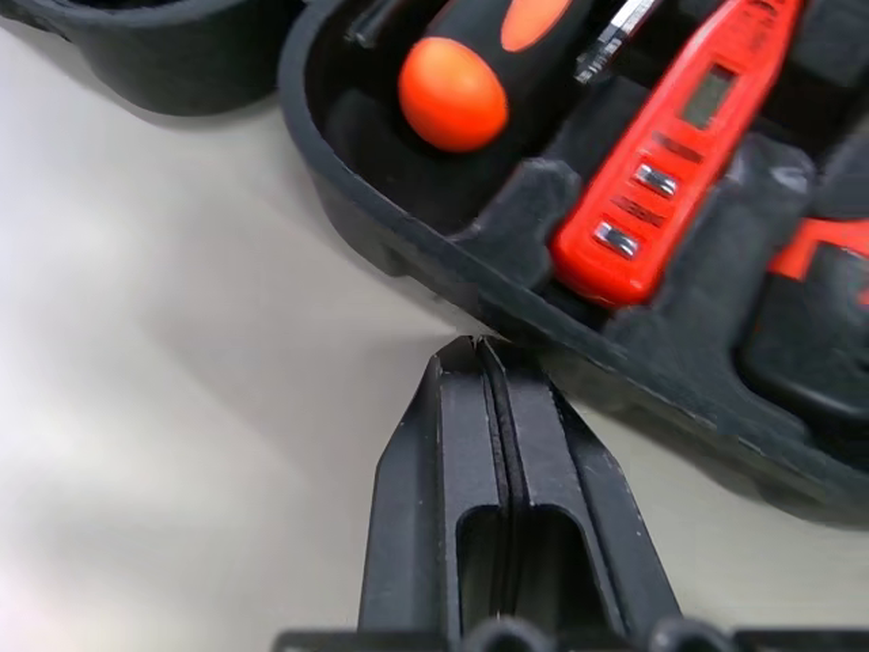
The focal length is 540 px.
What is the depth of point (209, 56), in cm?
9.7
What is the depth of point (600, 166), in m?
0.102
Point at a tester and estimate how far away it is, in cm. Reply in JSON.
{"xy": [664, 148], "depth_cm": 9.4}
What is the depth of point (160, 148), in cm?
10.7
